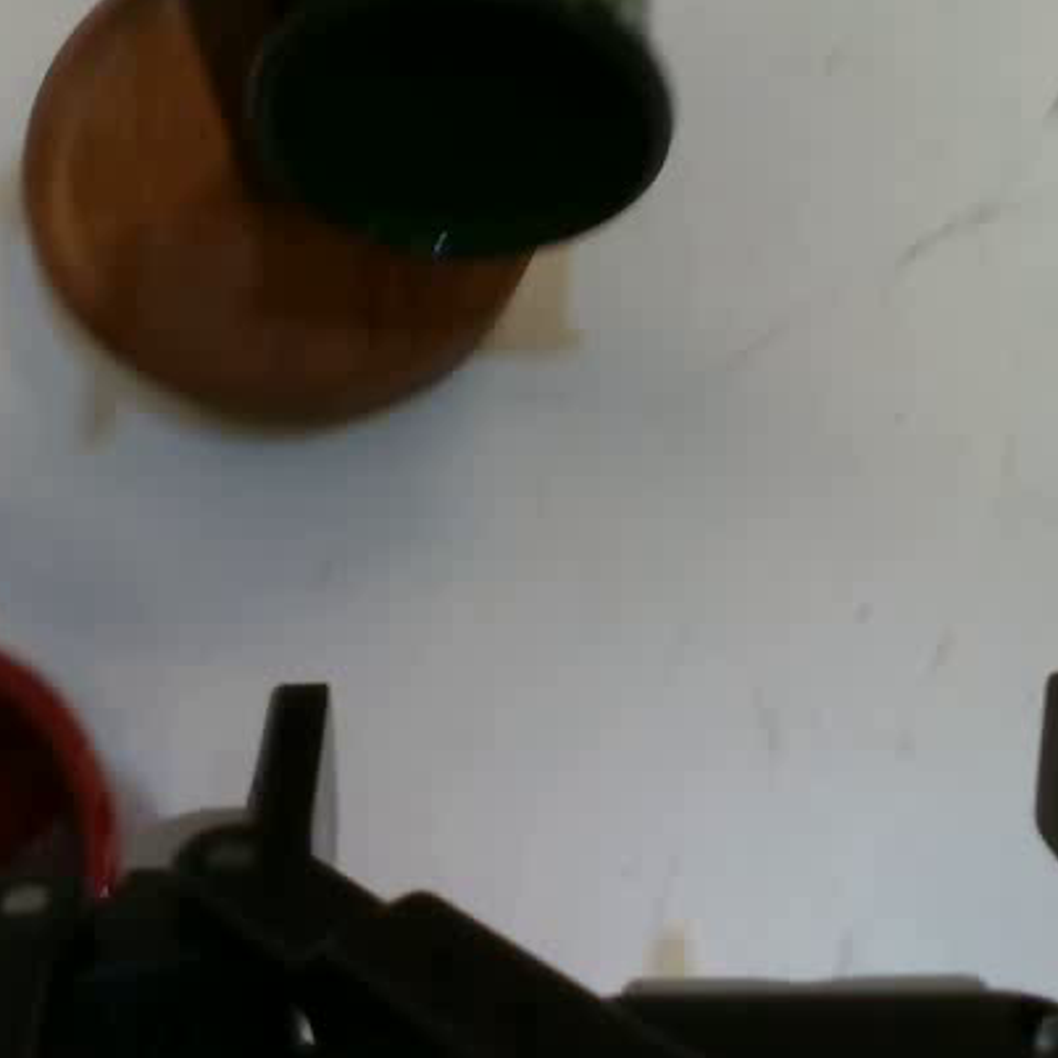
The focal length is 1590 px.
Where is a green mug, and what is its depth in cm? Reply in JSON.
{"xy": [461, 93], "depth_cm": 36.9}
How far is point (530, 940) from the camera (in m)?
0.380
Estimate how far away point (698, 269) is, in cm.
43.6
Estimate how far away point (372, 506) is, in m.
0.422
